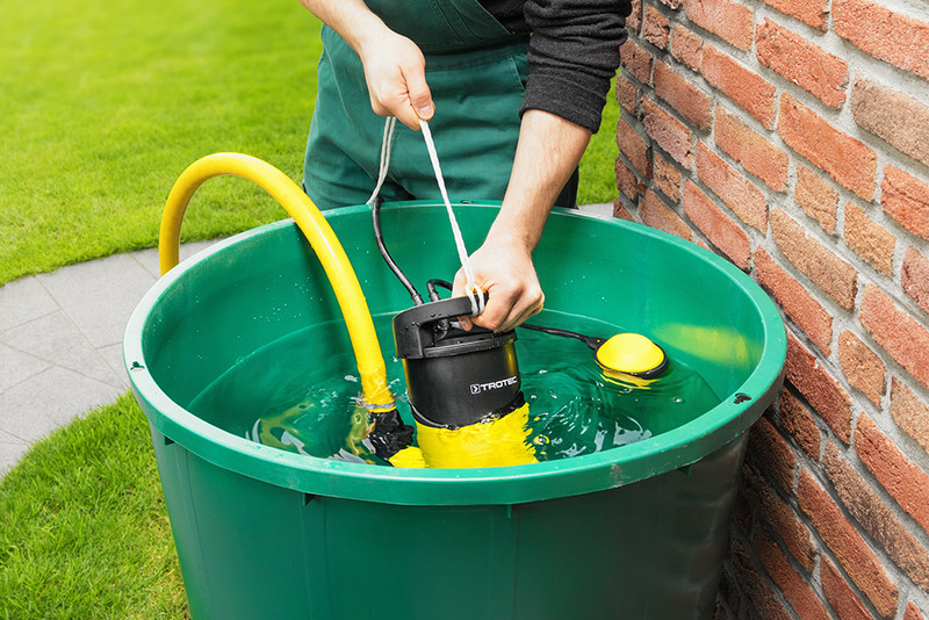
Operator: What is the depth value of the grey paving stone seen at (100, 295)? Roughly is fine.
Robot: 340 cm
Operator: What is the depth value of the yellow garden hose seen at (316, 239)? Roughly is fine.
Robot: 219 cm
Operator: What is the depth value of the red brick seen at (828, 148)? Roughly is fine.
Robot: 190 cm
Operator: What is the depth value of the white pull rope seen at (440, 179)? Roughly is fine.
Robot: 205 cm
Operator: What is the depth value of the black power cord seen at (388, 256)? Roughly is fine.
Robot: 235 cm
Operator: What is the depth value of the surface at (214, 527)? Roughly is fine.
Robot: 179 cm
